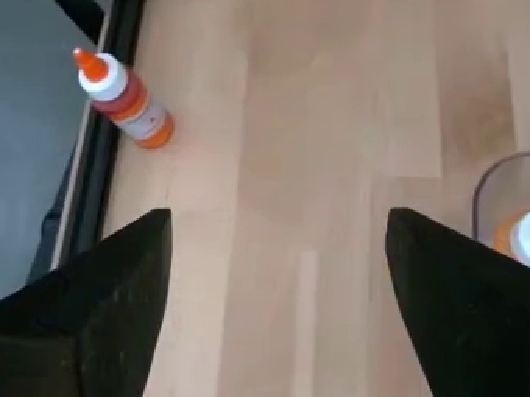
1. Is the gripper going to be short of the yellow-orange bottle located at (113, 86) even after moving 29 centimeters in the direction it points?
A: Yes
B: No
B
2. does the gripper need to shift right to line up with the yellow-orange bottle located at (113, 86)
A: Yes
B: No
B
